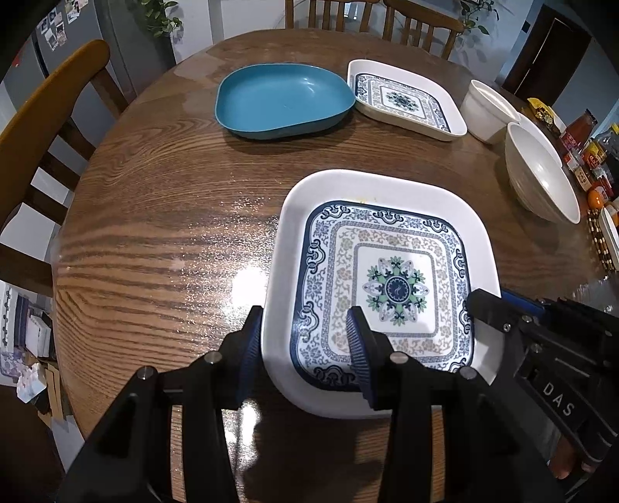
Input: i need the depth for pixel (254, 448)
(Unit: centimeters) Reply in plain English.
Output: Pixel (254, 448) appears at a camera distance of 10 centimeters.
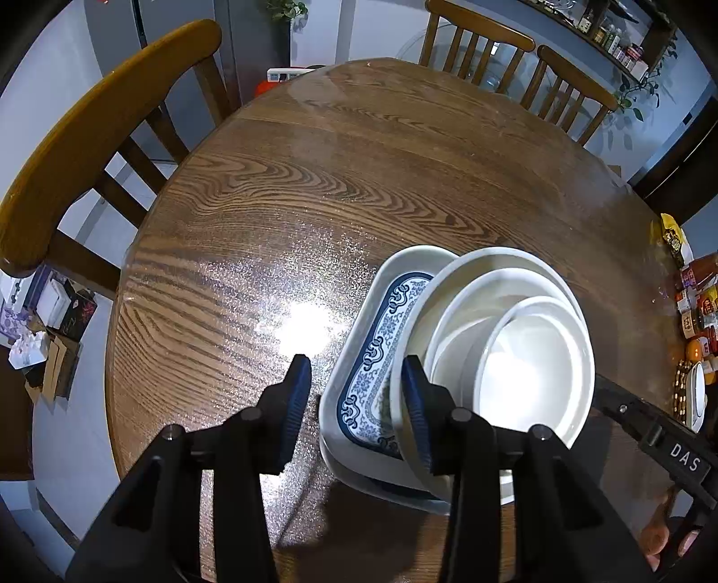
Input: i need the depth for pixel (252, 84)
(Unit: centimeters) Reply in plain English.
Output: Pixel (252, 84) appears at a camera distance of 86 centimeters.
